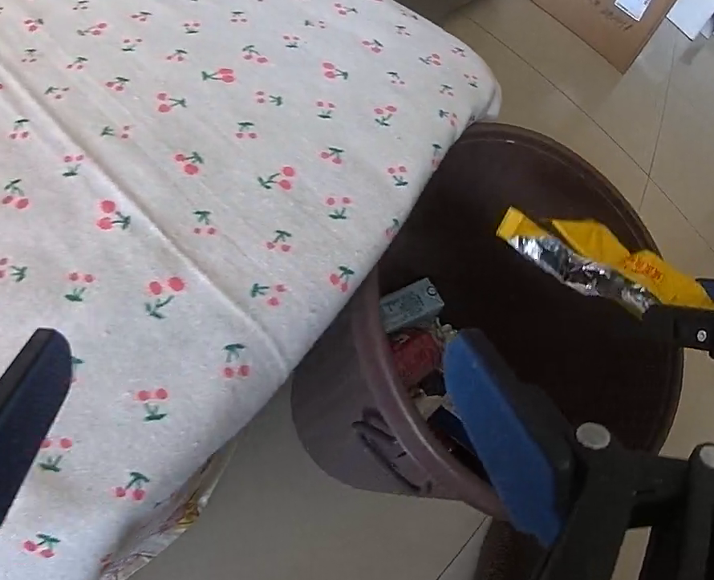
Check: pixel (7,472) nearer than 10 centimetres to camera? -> Yes.
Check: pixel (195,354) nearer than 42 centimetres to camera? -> Yes.
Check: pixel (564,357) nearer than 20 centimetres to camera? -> No.
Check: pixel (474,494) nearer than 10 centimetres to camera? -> No.
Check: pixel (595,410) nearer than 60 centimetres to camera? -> Yes.
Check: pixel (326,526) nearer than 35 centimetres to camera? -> No.
